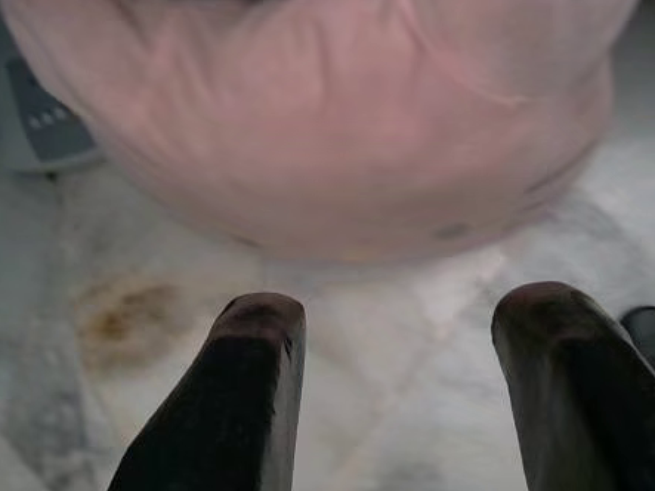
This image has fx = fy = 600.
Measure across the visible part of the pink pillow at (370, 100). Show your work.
True size ≈ 36.1 cm
Edge pixels: (88, 125), (611, 79)
Apparent size = √((611 - 88)² + (125 - 79)²) = 525 px
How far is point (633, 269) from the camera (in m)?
0.602
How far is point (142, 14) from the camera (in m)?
0.368
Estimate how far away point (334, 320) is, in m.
0.669
